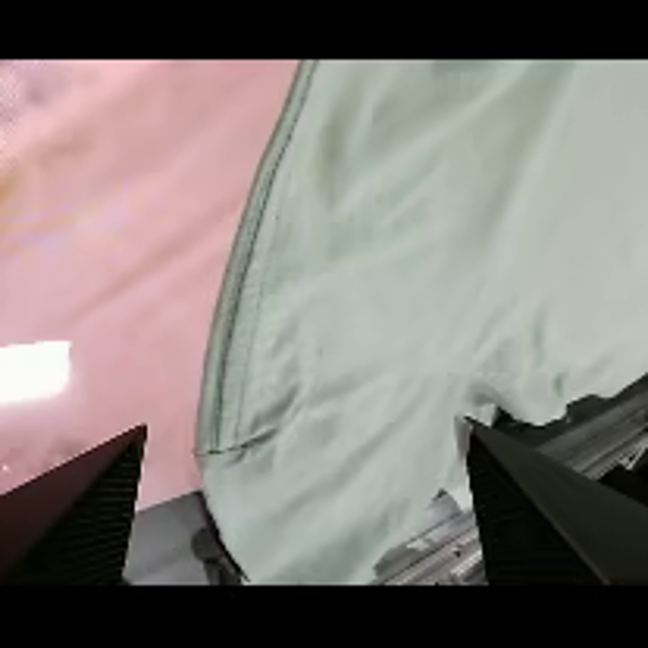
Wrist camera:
| point-to-point distance the surface at (421, 414)–the surface at (405, 521) (centimetres) | 10 |
| depth reading for the surface at (289, 258) (centimetres) | 30 |
| proximity winner the surface at (421, 414) vs the surface at (226, 461) | surface at (226, 461) |
| camera range to the surface at (286, 383) (centimetres) | 33 |
| the surface at (305, 245) vs the surface at (405, 521) nearer | surface at (305, 245) |
| the surface at (377, 514) depth (centimetres) | 45 |
| the surface at (305, 245) ↔ the surface at (377, 514) distance (centimetres) | 21 |
